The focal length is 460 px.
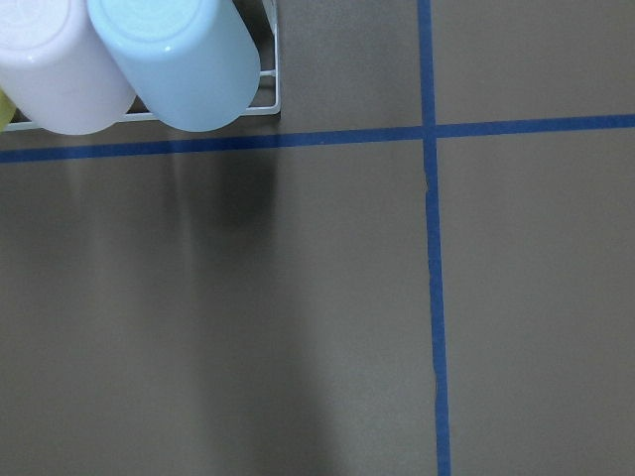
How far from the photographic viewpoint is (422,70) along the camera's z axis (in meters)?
0.35

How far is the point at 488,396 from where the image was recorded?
0.35 metres

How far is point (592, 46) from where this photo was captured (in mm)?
343

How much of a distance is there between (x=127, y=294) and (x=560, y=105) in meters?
0.36

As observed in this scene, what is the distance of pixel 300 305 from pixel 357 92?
0.17 metres

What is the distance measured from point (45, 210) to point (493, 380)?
372 mm

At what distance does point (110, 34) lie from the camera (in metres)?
0.19

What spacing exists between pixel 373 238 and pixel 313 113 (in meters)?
0.11

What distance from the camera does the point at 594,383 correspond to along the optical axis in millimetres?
343

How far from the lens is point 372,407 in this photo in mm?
351

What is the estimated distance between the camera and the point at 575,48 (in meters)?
0.34

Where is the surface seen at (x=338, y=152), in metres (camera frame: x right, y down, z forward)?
(0.015, -0.065, 0.352)

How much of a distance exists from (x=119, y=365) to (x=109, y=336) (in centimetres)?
2.4

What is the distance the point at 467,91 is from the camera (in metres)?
0.35

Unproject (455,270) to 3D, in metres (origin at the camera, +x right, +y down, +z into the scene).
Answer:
(0.104, 0.026, 0.348)

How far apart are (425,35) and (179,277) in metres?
0.27

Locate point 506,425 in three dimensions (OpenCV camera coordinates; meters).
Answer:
(0.142, 0.143, 0.346)

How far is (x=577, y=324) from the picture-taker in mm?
344
